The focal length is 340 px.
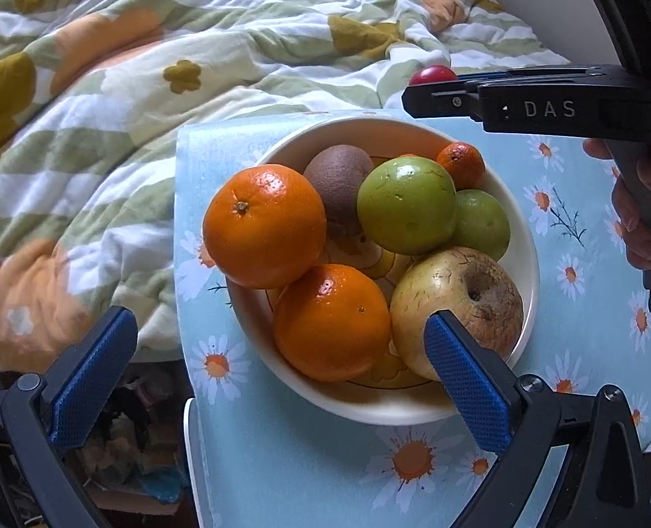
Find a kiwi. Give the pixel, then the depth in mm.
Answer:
[336,183], 192 mm

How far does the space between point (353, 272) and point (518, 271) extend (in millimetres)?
126

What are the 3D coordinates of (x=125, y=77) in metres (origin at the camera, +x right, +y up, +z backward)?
(-0.325, 0.301, -0.428)

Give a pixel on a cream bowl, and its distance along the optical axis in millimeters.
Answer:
(525, 255), 205 millimeters

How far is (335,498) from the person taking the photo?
0.165m

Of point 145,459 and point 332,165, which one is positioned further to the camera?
point 145,459

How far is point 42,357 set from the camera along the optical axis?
0.338 meters

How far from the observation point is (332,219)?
7.63 inches

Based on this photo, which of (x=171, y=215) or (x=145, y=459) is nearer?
(x=171, y=215)

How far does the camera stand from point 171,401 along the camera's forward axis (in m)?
0.632

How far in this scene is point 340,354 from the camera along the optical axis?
14.8 cm

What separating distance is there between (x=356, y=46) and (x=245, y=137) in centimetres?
46.9

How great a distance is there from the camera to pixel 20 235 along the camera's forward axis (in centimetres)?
35.3

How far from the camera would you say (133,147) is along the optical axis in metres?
0.446

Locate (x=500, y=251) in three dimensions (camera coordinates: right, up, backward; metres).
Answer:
(0.109, 0.004, -0.191)

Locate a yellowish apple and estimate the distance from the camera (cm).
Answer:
[456,297], 14.8 cm

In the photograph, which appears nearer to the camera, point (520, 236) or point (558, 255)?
point (520, 236)

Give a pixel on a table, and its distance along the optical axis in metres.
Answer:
(284, 482), 0.165 metres

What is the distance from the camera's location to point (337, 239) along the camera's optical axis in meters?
0.203

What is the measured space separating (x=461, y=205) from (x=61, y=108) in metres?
0.580

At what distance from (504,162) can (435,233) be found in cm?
17.9
